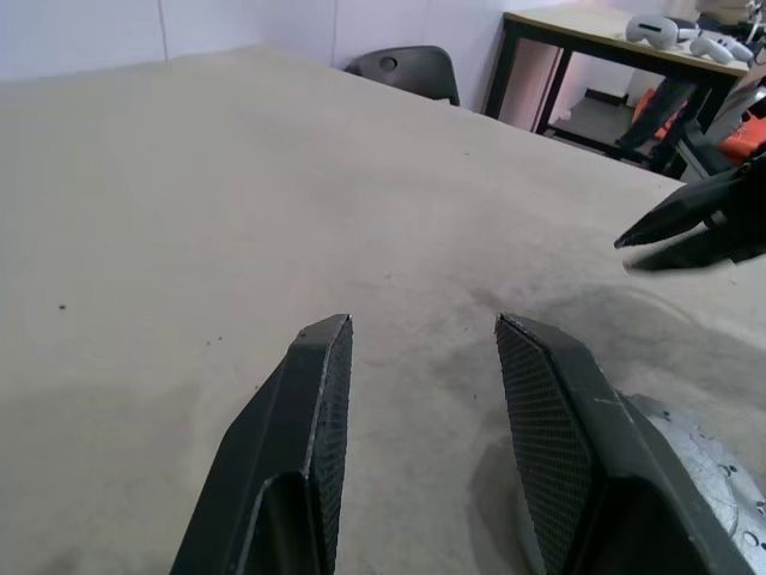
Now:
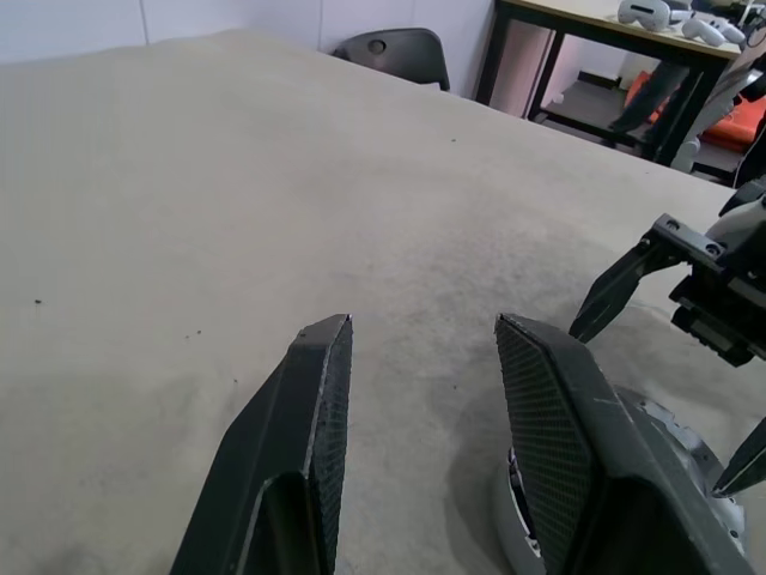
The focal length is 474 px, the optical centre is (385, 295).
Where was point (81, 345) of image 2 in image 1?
[103, 350]
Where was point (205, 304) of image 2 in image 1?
[224, 311]
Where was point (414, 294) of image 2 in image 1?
[432, 303]
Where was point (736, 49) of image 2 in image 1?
[744, 67]
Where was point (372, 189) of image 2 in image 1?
[388, 201]
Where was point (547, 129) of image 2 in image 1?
[556, 143]
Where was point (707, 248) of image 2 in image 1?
moved
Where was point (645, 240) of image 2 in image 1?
moved
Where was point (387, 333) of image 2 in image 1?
[405, 342]
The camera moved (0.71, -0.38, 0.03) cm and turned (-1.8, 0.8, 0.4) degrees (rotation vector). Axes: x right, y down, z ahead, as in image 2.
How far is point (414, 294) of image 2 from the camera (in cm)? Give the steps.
In image 1: (432, 303)
Lens distortion: small
Corrected for the turn = (432, 303) rotated by (1.8, -0.8, -0.4) degrees = (425, 288)
Disparity in x = 425 − 414 = 11 px
Pixels from centre = 425 − 385 = 40 px
Depth = (focal length × move right − pixels from centre × move ahead) ÷ disparity = (474 × 0.71 − 40 × 0.03) ÷ 11 = (336.54 − 1.2) ÷ 11 = 335.34 ÷ 11 = 30.5 cm
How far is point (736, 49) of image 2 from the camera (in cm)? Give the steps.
In image 1: (744, 67)
Lens distortion: too large to triangulate
Depth by eye ≈ 129.3 cm
